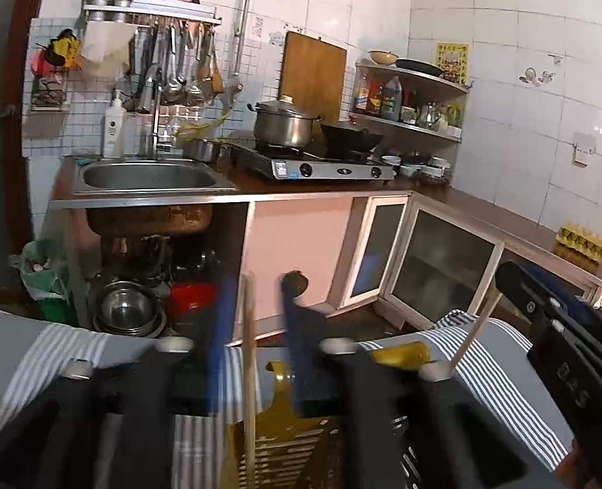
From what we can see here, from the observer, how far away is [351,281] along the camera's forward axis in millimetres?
1564

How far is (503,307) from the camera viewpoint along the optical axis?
4.127 ft

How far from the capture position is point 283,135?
1.195 metres

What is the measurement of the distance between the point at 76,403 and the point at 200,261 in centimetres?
136.7

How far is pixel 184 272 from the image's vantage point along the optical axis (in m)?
1.339

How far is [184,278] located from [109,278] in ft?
1.083

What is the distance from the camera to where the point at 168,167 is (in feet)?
3.726

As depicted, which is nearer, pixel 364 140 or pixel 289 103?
pixel 289 103

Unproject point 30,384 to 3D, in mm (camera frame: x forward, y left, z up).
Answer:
(216, 262, -156)

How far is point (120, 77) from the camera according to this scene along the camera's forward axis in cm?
101.5

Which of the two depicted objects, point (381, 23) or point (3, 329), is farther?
point (381, 23)

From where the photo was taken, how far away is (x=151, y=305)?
110.5 cm

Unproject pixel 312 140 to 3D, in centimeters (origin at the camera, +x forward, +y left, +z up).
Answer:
(153.5, -6.5, 51.0)

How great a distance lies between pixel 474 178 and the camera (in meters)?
1.787

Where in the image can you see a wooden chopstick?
[249, 395]

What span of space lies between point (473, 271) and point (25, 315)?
2.098 meters

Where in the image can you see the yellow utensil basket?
(287, 457)

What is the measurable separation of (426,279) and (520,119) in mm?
1100

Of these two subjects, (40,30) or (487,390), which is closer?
(487,390)
